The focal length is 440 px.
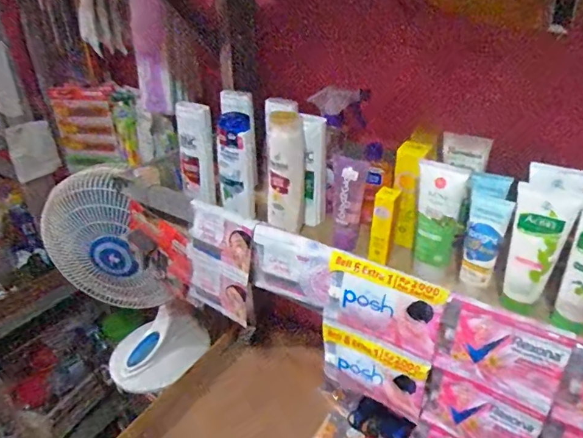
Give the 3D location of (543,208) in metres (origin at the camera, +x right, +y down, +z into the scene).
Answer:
(0.257, -0.011, 0.445)

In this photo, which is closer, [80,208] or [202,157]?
[202,157]

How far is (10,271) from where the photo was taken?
4.000ft

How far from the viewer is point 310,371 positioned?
93.1 cm

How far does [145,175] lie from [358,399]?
579 mm

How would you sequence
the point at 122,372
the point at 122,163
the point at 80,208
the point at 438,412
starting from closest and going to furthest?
the point at 438,412
the point at 80,208
the point at 122,163
the point at 122,372

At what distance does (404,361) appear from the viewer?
0.48 meters

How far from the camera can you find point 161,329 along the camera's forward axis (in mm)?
1213

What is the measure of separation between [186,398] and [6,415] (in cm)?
83.9

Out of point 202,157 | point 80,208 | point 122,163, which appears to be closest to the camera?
point 202,157

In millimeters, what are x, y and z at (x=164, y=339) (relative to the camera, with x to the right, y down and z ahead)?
(-347, 328, 1205)

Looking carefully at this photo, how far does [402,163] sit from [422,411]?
0.30m

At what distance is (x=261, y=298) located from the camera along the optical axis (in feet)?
3.50

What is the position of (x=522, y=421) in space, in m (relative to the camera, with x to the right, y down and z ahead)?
(0.223, 0.195, 0.420)

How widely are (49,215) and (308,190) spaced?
2.014 ft

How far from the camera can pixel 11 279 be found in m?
1.23

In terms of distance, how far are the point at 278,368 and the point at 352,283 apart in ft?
1.74

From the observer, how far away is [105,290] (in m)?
1.01

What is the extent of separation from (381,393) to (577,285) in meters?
0.24

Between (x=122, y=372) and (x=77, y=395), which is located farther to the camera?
(x=77, y=395)

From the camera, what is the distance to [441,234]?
525 mm

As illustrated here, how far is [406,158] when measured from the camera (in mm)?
581

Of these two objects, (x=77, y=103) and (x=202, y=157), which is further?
(x=77, y=103)
